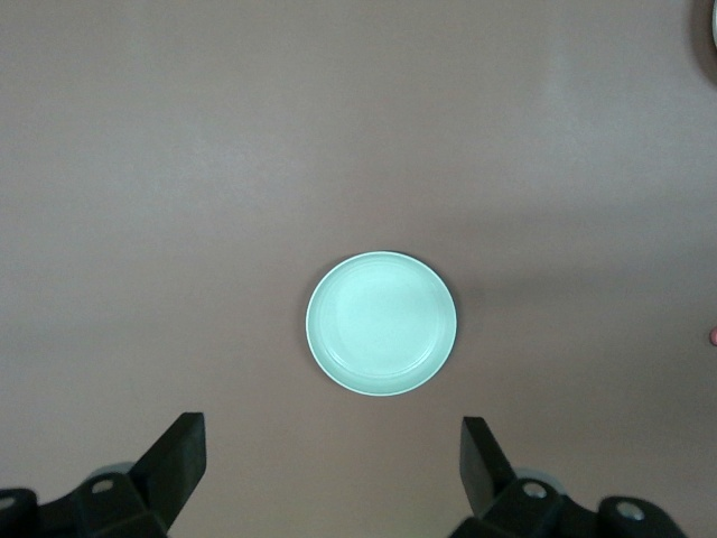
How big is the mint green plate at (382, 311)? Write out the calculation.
Real size ≈ 20.0 cm
Edges: (306, 323), (456, 323)
Size in the image = 456 - 306 = 150 px
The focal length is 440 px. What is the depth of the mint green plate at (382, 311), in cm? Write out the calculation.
Distance = focal length · real size / size in the image = 440 · 20.0 / 150 = 58.7 cm
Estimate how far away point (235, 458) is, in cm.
64.0
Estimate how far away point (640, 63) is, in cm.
54.8
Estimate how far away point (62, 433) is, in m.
0.629
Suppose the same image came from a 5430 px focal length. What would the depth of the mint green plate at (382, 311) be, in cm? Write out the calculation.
Distance = focal length · real size / size in the image = 5430 · 20.0 / 150 = 724.0 cm
